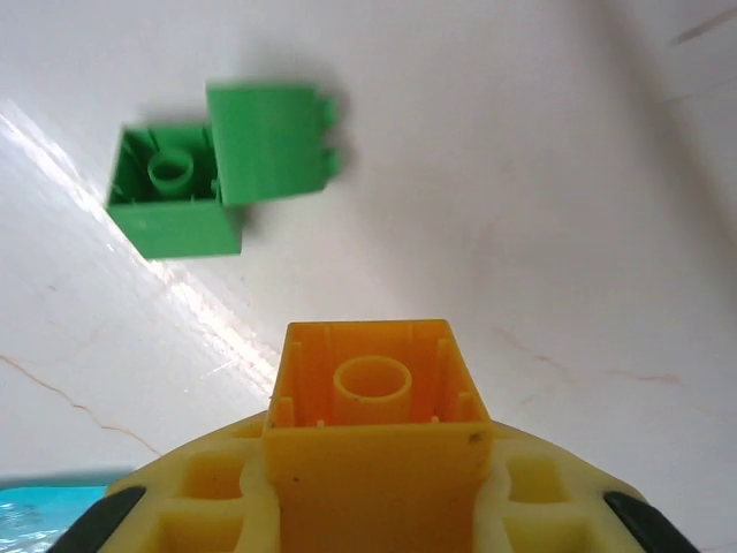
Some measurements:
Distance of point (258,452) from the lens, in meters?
About 0.071 m from the camera.

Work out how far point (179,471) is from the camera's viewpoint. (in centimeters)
The camera is 6.5 cm from point (179,471).

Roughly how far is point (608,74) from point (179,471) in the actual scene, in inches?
Looks like 6.8 in.

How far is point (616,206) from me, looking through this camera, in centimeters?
Its depth is about 16.9 cm.

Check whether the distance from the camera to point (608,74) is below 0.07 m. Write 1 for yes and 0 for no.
0

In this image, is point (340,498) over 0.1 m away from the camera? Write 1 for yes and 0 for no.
0

